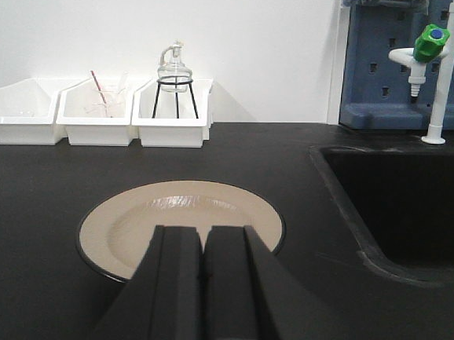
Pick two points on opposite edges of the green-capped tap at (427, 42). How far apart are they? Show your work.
True span ≈ 3.8 cm
Edges: (418, 37), (440, 50)
Span in the image = √((440 − 418)² + (50 − 37)²) = 26 px
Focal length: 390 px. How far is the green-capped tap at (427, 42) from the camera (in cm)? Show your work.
Distance = focal length × true span / span in the image = 390 × 3.8 / 26 = 57.0 cm
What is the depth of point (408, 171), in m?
0.774
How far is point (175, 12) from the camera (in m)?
0.921
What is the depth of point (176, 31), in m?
0.936
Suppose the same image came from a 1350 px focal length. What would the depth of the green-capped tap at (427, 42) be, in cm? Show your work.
Distance = focal length × true span / span in the image = 1350 × 3.8 / 26 = 197.3 cm
